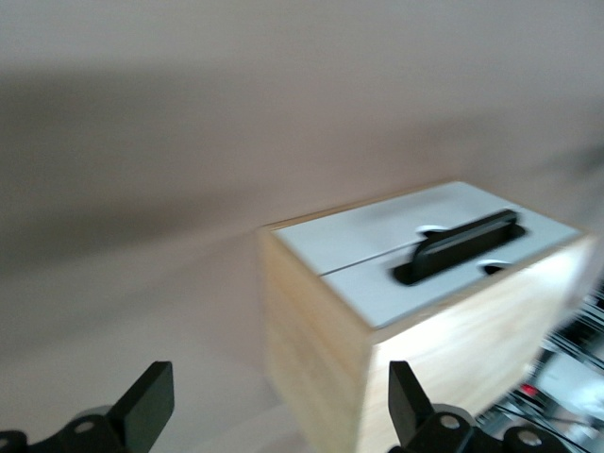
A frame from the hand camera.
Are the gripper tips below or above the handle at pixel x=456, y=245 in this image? below
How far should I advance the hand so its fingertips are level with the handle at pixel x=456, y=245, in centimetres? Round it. 21
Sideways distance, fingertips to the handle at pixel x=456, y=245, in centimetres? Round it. right: 16
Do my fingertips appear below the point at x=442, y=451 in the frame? no
